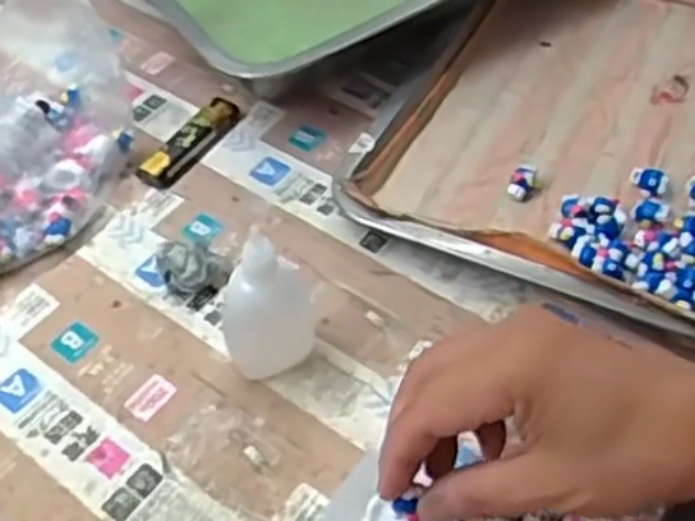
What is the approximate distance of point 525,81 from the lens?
58.2cm

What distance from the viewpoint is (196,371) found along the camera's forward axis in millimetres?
457

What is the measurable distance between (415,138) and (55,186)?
21.7 cm

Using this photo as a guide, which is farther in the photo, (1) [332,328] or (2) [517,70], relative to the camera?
(2) [517,70]

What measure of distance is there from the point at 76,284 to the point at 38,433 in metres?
0.090

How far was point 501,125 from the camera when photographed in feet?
1.826

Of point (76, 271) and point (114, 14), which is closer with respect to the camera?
point (76, 271)

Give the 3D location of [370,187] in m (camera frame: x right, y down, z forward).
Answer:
(0.013, -0.043, 0.528)

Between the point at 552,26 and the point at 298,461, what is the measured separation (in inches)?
14.03

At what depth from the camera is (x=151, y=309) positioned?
482 millimetres

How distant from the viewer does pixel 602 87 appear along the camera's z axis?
0.572 meters

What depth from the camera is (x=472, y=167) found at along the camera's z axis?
53.7 centimetres

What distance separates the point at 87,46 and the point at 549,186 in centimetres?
28.7

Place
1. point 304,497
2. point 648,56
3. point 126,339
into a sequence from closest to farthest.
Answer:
point 304,497 < point 126,339 < point 648,56

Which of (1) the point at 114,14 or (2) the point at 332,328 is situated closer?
(2) the point at 332,328

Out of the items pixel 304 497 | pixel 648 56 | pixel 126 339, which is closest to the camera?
pixel 304 497

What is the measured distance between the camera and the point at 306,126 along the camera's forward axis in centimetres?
56.7

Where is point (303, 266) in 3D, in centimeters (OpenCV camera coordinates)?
(-2.4, 0.2, 49.5)

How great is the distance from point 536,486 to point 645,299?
14.4cm

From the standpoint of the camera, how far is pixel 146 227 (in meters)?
0.518

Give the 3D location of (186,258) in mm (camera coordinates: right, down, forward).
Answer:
(-87, -2, 485)

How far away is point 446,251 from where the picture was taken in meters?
0.482

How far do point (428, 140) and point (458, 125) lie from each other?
0.022 m
